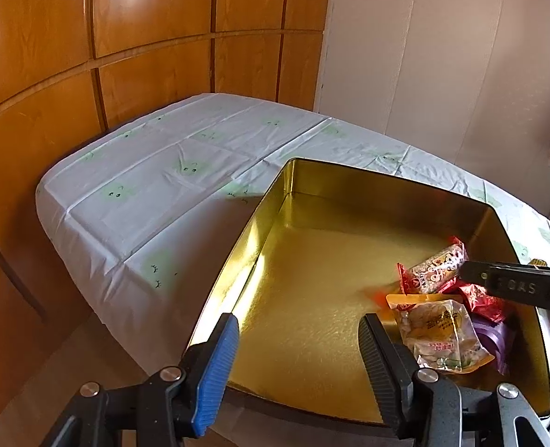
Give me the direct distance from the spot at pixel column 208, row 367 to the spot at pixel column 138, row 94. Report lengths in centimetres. 74.0cm.
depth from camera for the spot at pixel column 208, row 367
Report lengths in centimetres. 7.9cm.
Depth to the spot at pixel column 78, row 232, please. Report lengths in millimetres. 304mm.
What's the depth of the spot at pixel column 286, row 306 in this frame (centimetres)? 24.3cm.
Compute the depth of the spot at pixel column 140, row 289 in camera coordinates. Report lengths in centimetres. 24.7cm.
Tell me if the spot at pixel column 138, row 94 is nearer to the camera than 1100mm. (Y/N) Y.
